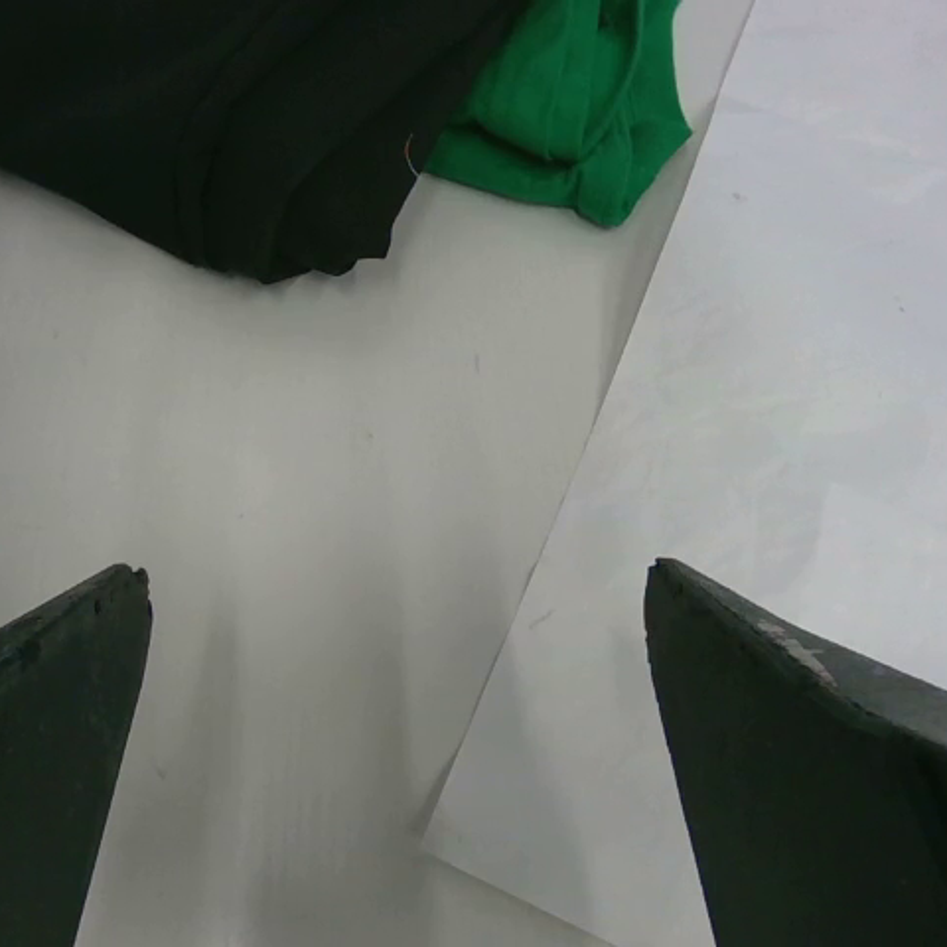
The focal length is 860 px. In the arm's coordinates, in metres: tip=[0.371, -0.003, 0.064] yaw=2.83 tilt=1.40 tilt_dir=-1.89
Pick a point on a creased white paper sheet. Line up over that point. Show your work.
Creased white paper sheet: pixel (912, 435)
Going straight down, the gripper lands at: (394, 668)
Offset right in the picture ≈ 0.139 m
Offset up in the picture ≈ 0.062 m
Picture right, in the arm's axes = (cos(yaw), sin(yaw)) = (cos(2.83), sin(2.83)) = (-0.952, 0.307)
Picture up, in the arm's axes = (-sin(yaw), cos(yaw)) = (-0.307, -0.952)
Move = offset right × picture right + offset up × picture up = 0.139 × (-0.952, 0.307) + 0.062 × (-0.307, -0.952) = (-0.151, -0.016) m
Goal = tip + move = (0.371, -0.003) + (-0.151, -0.016) = (0.220, -0.019) m
Length of the move = √((-0.151)² + (-0.016)²) = 0.152 m
Lined up before the move (within 0.02 m)? 0.152 ≥ 0.02, so no
